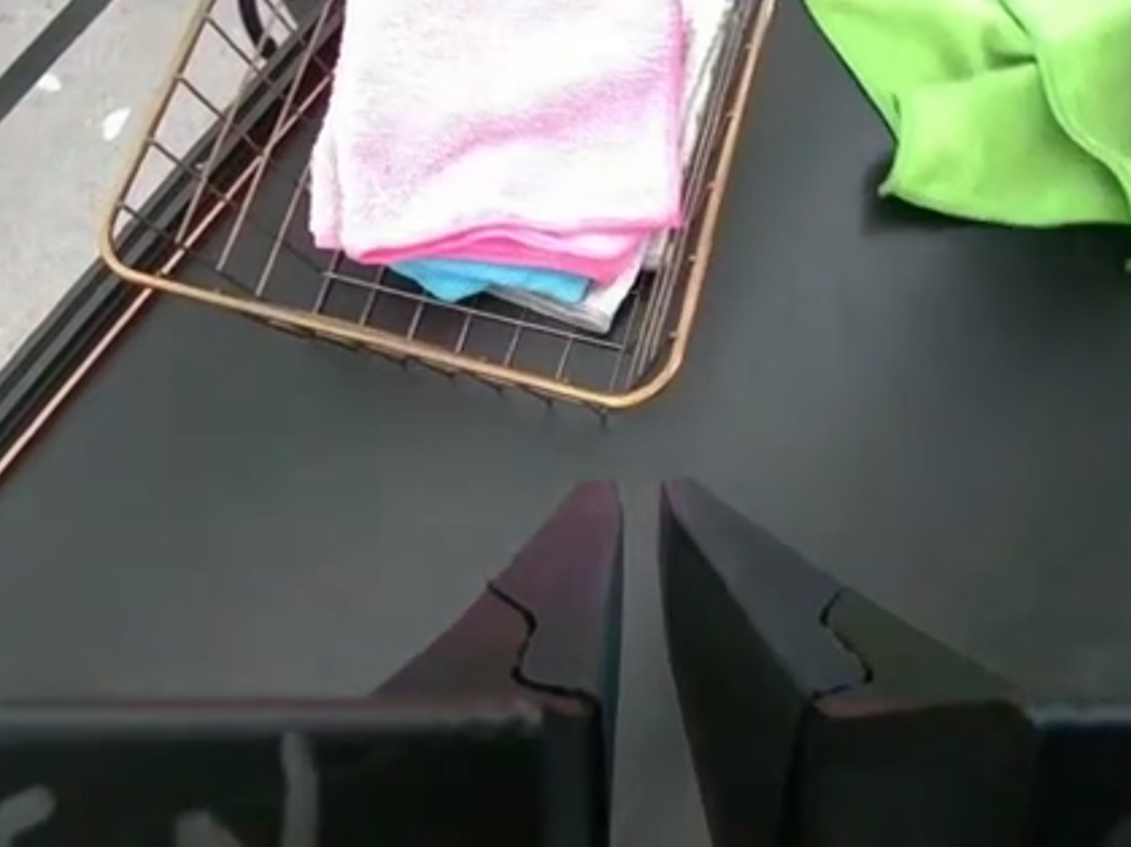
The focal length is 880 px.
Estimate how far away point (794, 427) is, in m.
0.396
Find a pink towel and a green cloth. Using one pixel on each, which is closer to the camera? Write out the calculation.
Pink towel: at (495, 149), depth ≈ 38.1 cm
Green cloth: at (1029, 36), depth ≈ 42.6 cm
Comparison: 38.1 < 42.6
Closer: pink towel
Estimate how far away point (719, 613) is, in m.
0.078
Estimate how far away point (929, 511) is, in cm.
37.8
